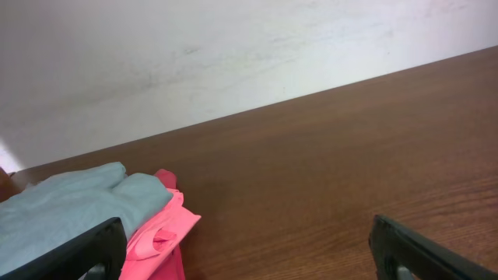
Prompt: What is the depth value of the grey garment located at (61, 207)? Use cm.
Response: From where the picture was taken, the grey garment is about 23.6 cm away.

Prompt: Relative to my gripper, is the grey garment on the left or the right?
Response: To grasp the grey garment, the jaws have to slide left.

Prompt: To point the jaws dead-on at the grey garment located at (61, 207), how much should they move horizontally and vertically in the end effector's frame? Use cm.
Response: The in-plane displacement from the gripper axis to the grey garment located at (61, 207) amounts to 17.8 cm left and 8.9 cm down.

